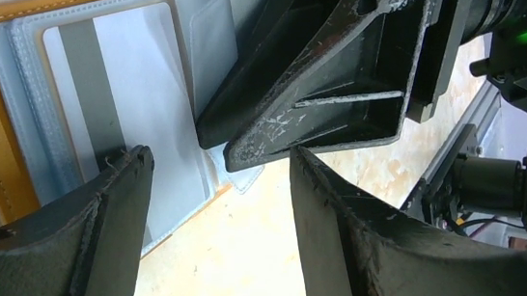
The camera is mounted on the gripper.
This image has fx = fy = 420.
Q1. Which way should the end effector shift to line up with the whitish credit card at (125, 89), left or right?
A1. left

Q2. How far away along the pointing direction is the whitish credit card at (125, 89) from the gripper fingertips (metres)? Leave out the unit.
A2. 0.018

